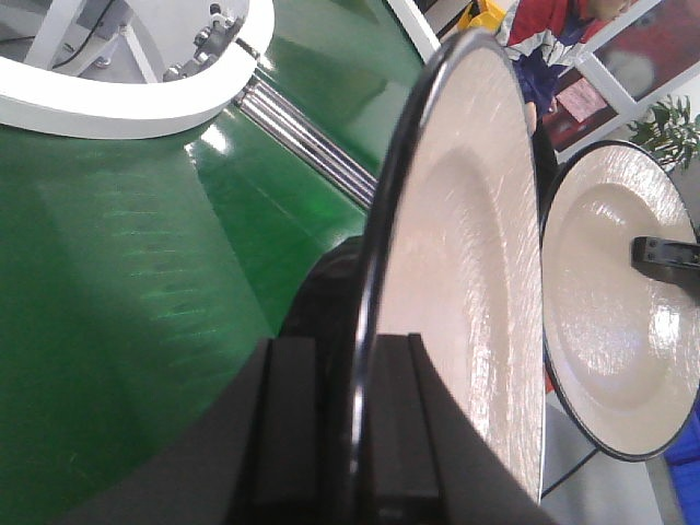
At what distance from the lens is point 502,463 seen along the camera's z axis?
75 millimetres

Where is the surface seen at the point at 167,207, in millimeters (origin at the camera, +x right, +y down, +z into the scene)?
(-155, -29, 499)

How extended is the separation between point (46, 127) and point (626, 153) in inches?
17.54

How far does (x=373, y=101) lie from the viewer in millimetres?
920

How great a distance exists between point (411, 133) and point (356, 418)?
0.165ft

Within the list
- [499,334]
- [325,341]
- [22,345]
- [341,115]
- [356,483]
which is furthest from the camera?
[341,115]

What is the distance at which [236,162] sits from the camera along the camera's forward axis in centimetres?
59.7

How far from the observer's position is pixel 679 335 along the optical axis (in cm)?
43.2

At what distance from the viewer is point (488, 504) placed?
0.218 ft

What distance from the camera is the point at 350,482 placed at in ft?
0.245

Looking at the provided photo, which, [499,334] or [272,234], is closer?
[499,334]

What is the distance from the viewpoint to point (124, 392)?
39.2cm

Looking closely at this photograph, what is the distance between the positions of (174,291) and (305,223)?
0.205 m

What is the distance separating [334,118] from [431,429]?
0.749m

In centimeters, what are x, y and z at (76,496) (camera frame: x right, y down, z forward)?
(-16.2, 16.0, 33.8)

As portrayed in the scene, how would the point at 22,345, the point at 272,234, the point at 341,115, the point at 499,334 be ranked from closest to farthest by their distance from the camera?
the point at 499,334
the point at 22,345
the point at 272,234
the point at 341,115

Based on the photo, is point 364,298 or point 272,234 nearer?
point 364,298

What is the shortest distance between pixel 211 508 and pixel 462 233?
0.148 m

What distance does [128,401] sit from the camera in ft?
1.279

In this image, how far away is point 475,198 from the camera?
195 millimetres

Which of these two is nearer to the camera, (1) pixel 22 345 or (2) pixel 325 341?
(2) pixel 325 341

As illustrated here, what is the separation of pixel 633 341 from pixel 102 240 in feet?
1.377

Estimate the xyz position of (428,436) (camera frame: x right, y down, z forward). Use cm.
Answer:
(1.4, 2.9, 8.0)
